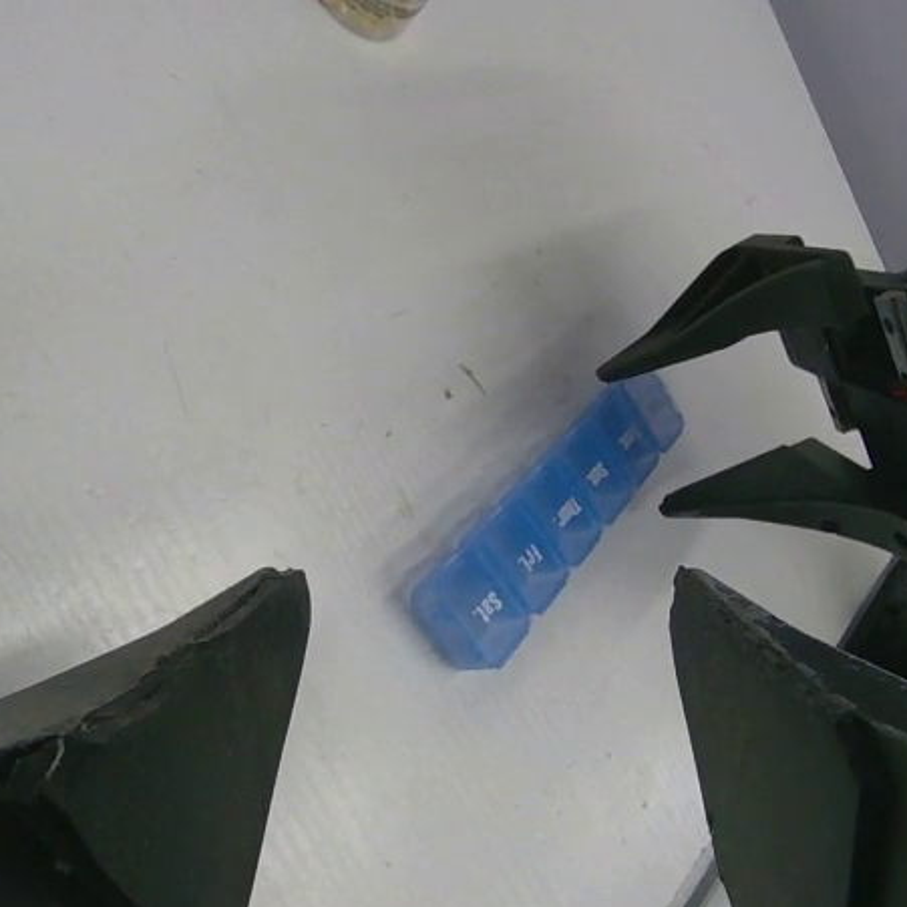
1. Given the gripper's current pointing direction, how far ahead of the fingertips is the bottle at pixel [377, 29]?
273 millimeters along the approach axis.
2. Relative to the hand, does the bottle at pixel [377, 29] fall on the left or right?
left
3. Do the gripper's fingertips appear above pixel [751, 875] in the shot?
Yes.
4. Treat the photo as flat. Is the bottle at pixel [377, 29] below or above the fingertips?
In the photo, the bottle at pixel [377, 29] is above the fingertips.
